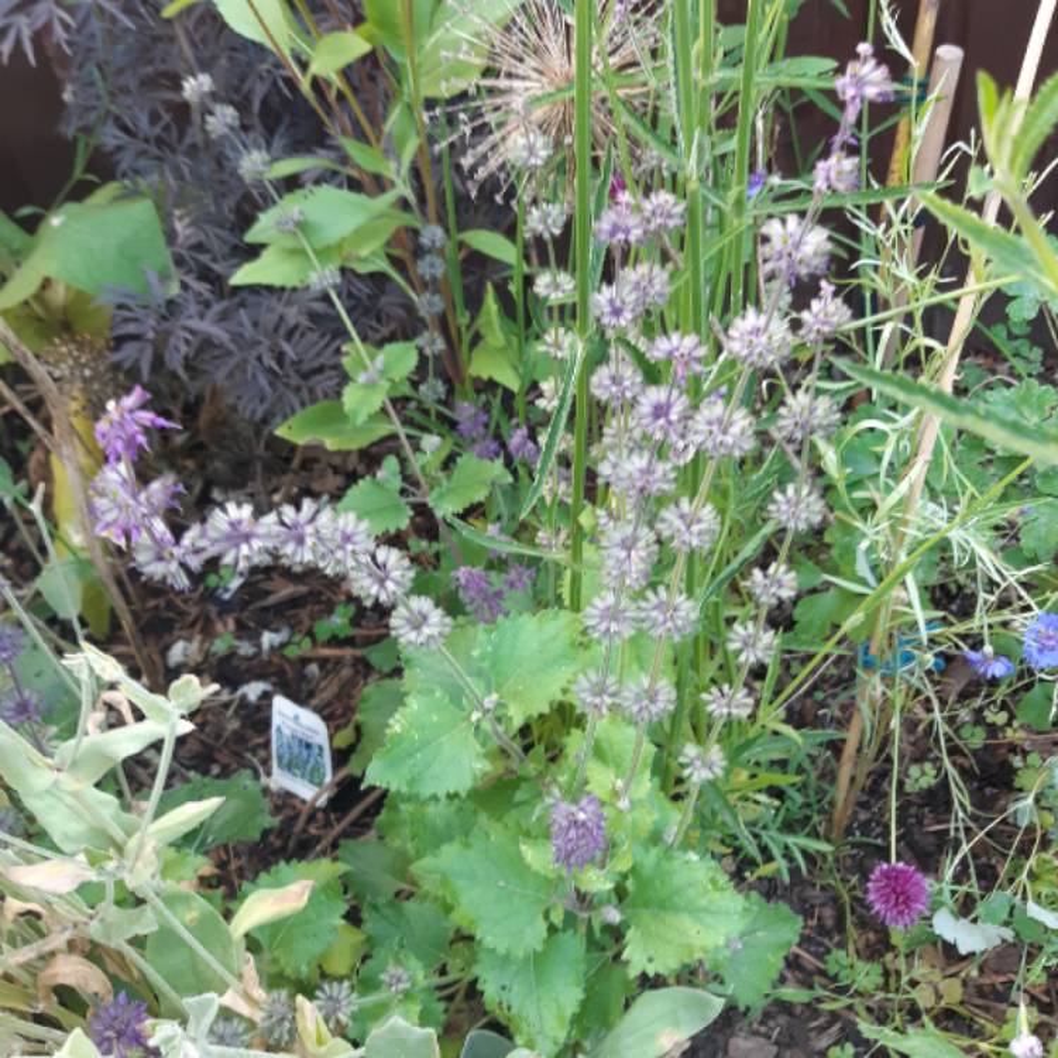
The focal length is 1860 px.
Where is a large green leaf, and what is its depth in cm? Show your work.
Location: (322, 216)
Endpoints: (246, 233), (399, 196)
Size in pixels = sqrt((399 - 246)^2 + (233 - 196)^2) = 157 px
Physical size: about 12.7 cm
Depth = focal length * physical size / size in pixels = 1860 * 12.7 / 157 = 150.5 cm
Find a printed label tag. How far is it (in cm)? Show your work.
Location: (299, 749)
Endpoints: (288, 698), (309, 799)
Size in pixels = sqrt((309 - 288)^2 + (799 - 698)^2) = 103 px
Physical size: about 8.7 cm
Depth = focal length * physical size / size in pixels = 1860 * 8.7 / 103 = 157.1 cm
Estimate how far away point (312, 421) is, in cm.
159.6
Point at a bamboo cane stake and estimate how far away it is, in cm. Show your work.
Location: (928, 162)
Endpoints: (886, 366), (951, 44)
Size in pixels = sqrt((951 - 886)^2 + (366 - 44)^2) = 328 px
Physical size: about 22.7 cm
Depth = focal length * physical size / size in pixels = 1860 * 22.7 / 328 = 128.7 cm
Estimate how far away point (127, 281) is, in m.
1.69
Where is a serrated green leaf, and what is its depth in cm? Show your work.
Location: (494, 890)
Endpoints: (452, 844), (542, 945)
Size in pixels = sqrt((542 - 452)^2 + (945 - 844)^2) = 135 px
Physical size: about 9.1 cm
Depth = focal length * physical size / size in pixels = 1860 * 9.1 / 135 = 125.4 cm
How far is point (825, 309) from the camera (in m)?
1.10
